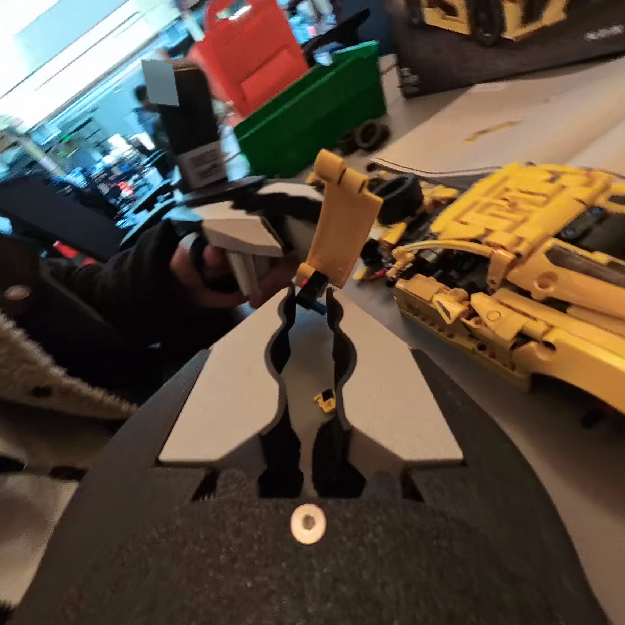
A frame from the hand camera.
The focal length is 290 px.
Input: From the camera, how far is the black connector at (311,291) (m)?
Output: 0.147m
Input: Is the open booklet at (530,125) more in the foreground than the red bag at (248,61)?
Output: Yep
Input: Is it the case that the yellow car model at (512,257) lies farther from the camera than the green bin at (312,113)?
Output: Nope
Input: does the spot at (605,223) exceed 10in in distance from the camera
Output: Nope
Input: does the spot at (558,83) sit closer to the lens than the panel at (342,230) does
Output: Nope
